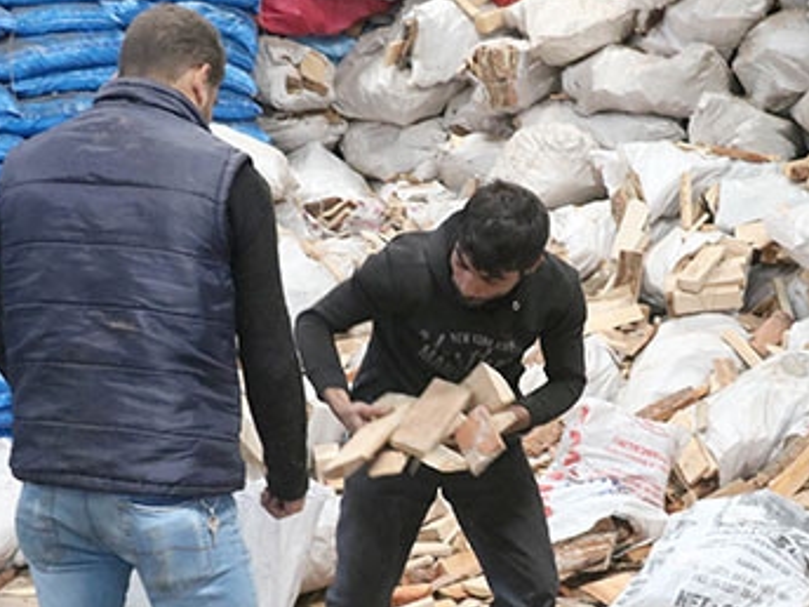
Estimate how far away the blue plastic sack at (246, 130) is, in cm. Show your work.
Endpoints: (222, 121), (270, 142)
Real size ≈ 28.2 cm
Size in pixels = √((270 − 222)² + (142 − 121)²) = 52 px
Focal length ≈ 1500 px
Depth = focal length × real size / size in pixels = 1500 × 28.2 / 52 = 813.5 cm
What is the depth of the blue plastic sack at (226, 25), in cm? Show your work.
Endpoints: (197, 0), (254, 56)
Real size ≈ 40.2 cm
Size in pixels = √((254 − 197)² + (56 − 0)²) = 80 px
Depth = focal length × real size / size in pixels = 1500 × 40.2 / 80 = 753.8 cm
